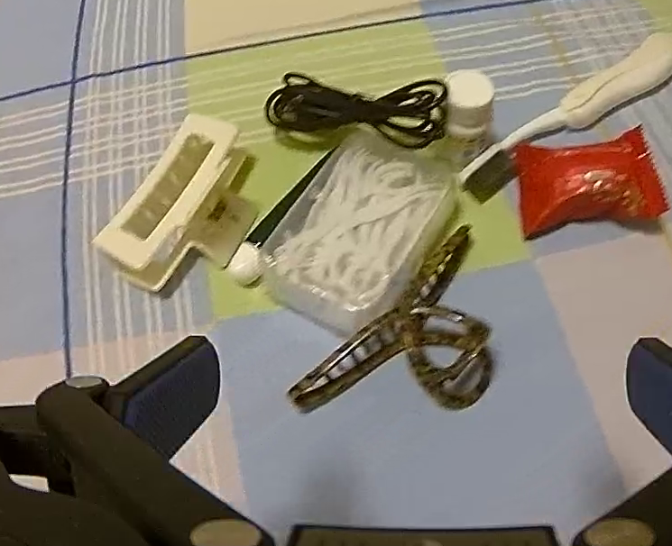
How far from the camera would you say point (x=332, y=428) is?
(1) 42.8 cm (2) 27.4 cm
2
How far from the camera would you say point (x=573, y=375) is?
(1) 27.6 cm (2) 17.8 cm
1
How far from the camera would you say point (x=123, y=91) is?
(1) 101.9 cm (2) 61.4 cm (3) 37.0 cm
3
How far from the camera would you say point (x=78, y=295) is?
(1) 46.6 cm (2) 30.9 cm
2
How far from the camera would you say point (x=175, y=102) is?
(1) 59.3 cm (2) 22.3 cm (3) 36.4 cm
3
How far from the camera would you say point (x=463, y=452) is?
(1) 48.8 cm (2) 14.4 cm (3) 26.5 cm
3
